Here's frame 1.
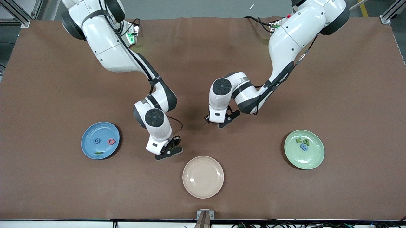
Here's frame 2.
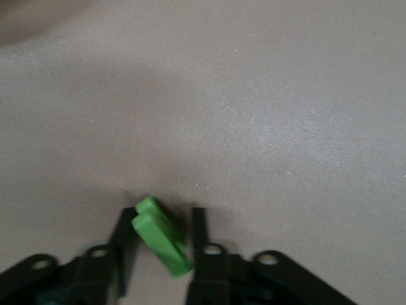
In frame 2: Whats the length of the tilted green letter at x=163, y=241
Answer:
Roughly 4 cm.
